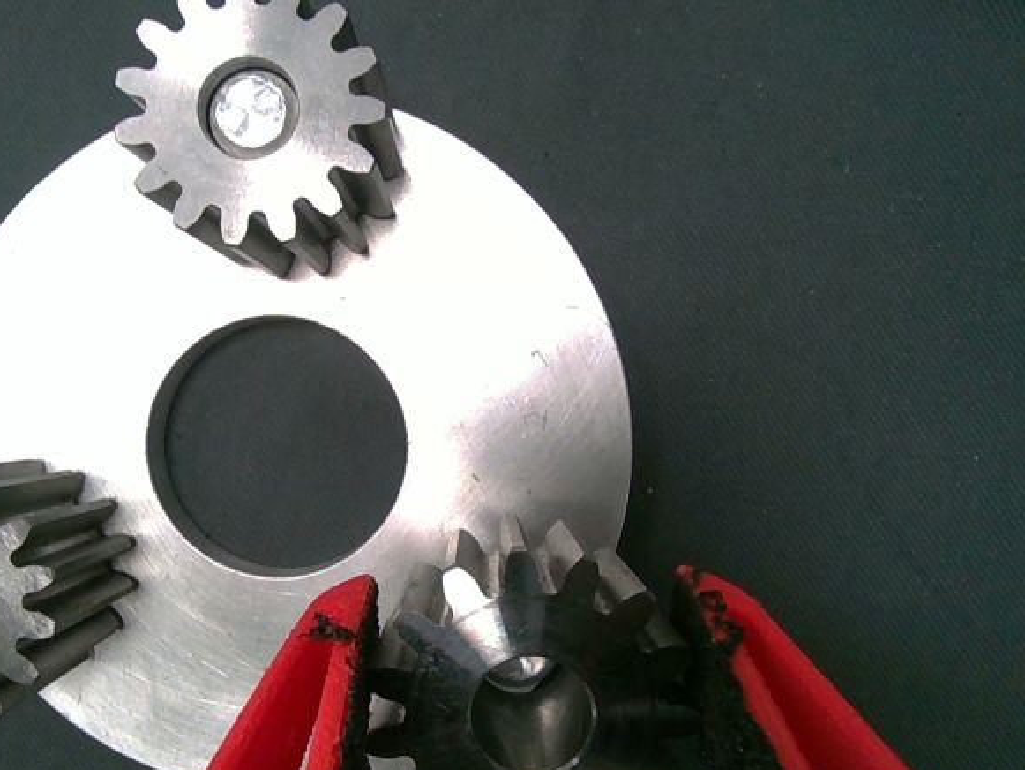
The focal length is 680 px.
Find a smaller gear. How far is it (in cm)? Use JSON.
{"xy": [528, 649], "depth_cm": 8.1}
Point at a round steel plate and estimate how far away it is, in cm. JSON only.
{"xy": [470, 301], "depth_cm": 13.1}
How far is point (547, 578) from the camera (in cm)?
9.1
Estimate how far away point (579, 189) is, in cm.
13.8
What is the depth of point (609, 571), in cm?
8.9
